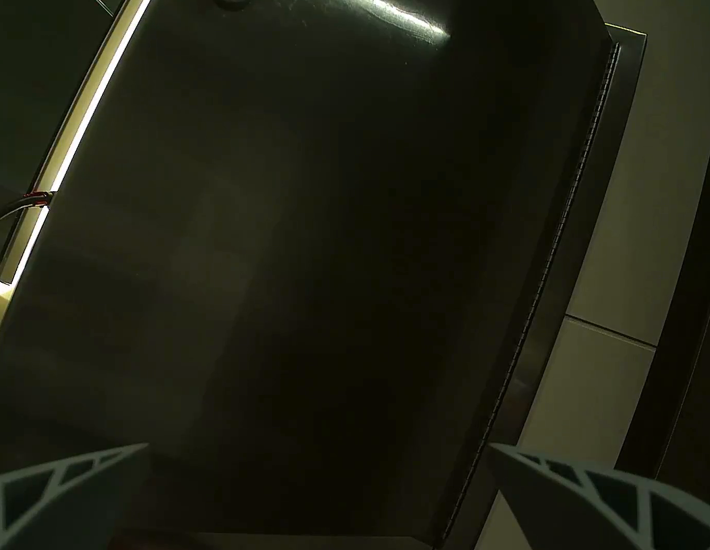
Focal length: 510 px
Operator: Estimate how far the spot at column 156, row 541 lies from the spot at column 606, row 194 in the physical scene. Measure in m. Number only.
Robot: 0.624
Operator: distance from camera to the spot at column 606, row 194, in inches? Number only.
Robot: 18.6
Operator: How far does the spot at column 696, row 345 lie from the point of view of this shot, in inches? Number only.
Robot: 8.5
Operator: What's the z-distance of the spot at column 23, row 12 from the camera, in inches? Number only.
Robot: 26.5
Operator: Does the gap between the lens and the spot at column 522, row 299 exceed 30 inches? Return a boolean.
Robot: false
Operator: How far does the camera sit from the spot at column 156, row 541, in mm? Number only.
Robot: 551
